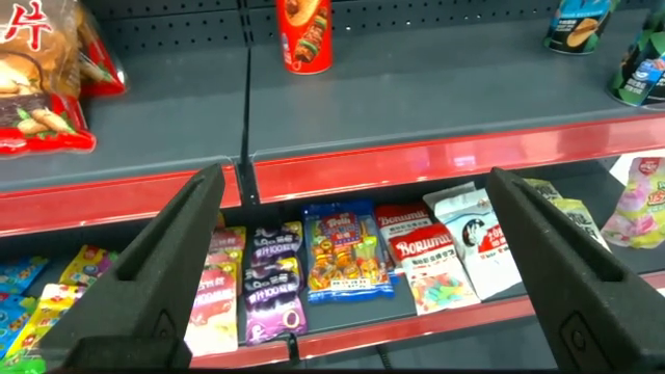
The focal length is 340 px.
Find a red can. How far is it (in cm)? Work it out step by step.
Position in the image: (298, 45)
Opposite edges: (279, 37), (330, 36)
Size in pixels = √((330 − 279)² + (37 − 36)²) = 51 px
True size ≈ 6.4 cm
Depth = focal length × true size / size in pixels = 340 × 6.4 / 51 = 42.7 cm
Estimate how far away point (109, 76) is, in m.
0.425
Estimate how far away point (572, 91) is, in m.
0.389
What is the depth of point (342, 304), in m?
0.638
